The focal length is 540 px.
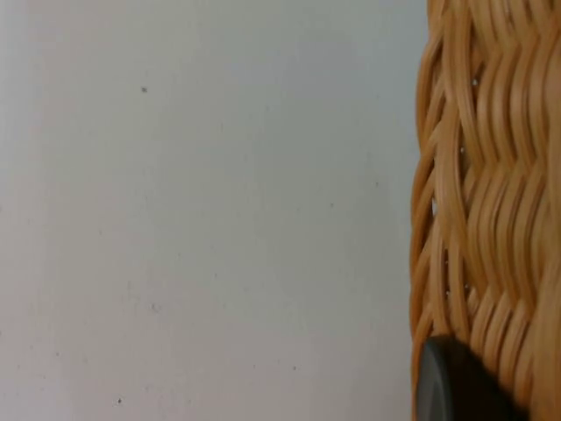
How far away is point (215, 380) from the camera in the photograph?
208 mm

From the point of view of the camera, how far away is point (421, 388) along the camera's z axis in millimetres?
118

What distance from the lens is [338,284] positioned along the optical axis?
0.232 metres

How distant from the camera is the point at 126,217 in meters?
0.200

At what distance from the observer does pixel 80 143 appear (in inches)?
7.69

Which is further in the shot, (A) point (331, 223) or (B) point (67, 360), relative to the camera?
(A) point (331, 223)

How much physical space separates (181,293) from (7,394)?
0.215ft

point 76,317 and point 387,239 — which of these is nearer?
point 76,317

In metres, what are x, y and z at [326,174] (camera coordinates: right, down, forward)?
(0.019, -0.020, 0.234)

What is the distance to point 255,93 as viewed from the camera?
224 millimetres

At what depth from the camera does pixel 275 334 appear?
0.718 ft

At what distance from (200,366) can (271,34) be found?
139mm

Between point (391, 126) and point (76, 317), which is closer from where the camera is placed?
point (76, 317)

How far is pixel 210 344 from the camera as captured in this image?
209 mm

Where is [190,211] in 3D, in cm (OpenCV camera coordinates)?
(-3.6, -0.3, 21.0)

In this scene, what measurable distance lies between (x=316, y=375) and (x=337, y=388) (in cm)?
1.2

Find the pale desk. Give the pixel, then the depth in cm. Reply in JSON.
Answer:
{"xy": [202, 211], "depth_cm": 21.2}

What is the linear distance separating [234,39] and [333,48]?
1.81 inches

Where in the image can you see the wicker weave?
(486, 175)
